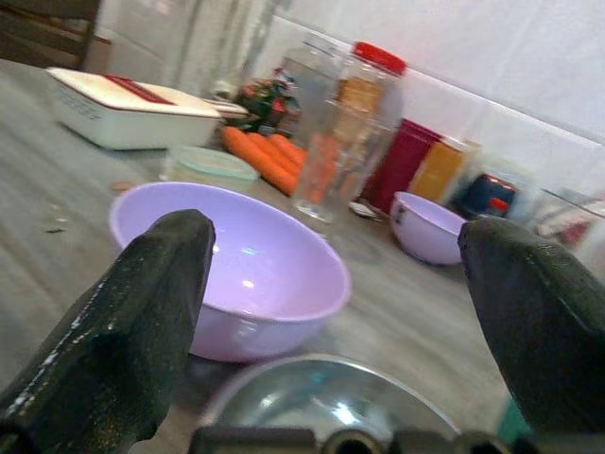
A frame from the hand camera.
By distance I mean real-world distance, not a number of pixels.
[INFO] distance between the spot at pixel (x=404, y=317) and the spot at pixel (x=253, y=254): 16.4cm
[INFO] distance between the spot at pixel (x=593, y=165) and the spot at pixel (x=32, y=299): 70.6cm
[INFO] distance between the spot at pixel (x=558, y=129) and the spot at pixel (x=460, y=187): 17.5cm
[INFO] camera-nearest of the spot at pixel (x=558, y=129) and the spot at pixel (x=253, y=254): the spot at pixel (x=253, y=254)
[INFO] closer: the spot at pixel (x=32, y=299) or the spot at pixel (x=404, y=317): the spot at pixel (x=32, y=299)
